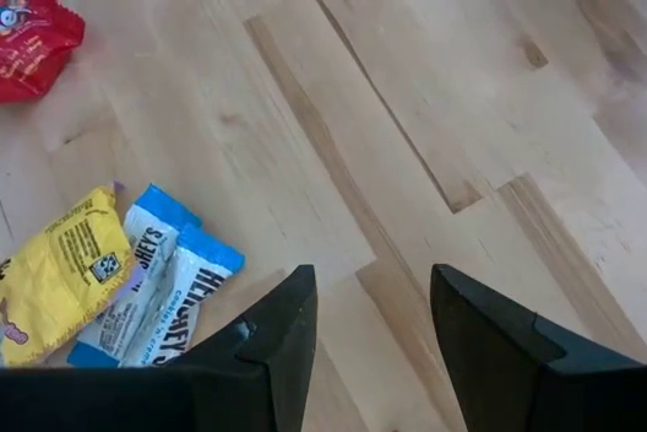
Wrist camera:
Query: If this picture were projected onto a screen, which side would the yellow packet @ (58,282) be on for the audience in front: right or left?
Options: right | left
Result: left
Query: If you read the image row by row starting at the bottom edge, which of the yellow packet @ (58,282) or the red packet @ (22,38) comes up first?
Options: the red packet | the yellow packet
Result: the yellow packet
